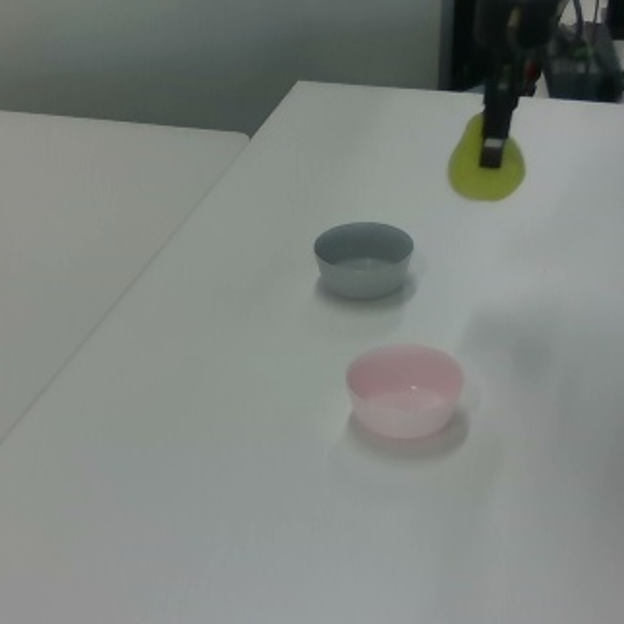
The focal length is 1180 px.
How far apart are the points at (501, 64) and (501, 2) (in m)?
0.06
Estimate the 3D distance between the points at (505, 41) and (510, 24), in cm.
1.7
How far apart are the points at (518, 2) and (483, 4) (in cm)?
4.1
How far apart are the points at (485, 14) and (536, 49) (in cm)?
5.8
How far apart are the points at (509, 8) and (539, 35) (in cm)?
4.2
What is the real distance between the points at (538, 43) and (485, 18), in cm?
5.5
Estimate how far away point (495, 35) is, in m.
1.11
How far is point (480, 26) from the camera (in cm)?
112.1
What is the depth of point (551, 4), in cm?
109.3
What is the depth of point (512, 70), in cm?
112.1
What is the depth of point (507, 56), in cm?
111.7
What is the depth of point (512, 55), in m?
1.11
